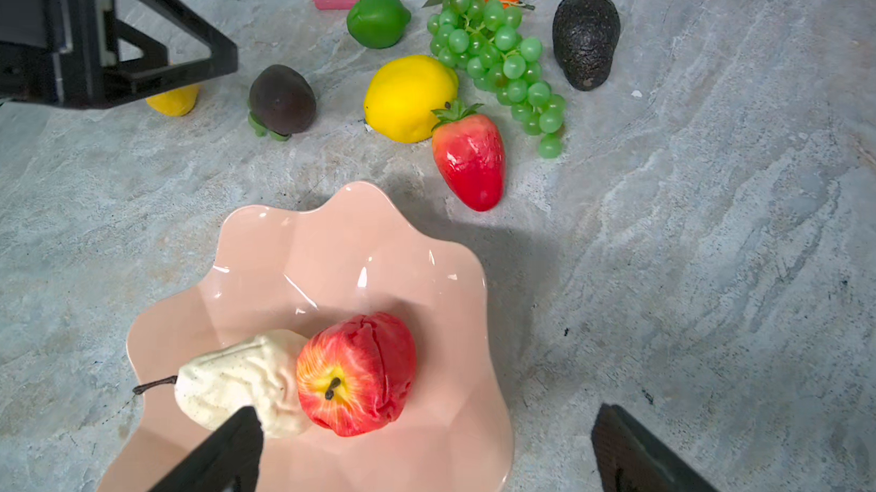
Which is further off, the lemon at pixel (413, 84) or the red apple? lemon
width of the red apple? (Unit: cm) Just the number. 7.2
Can you tell whether the lemon at pixel (413, 84) is broader than 3 centimeters? Yes
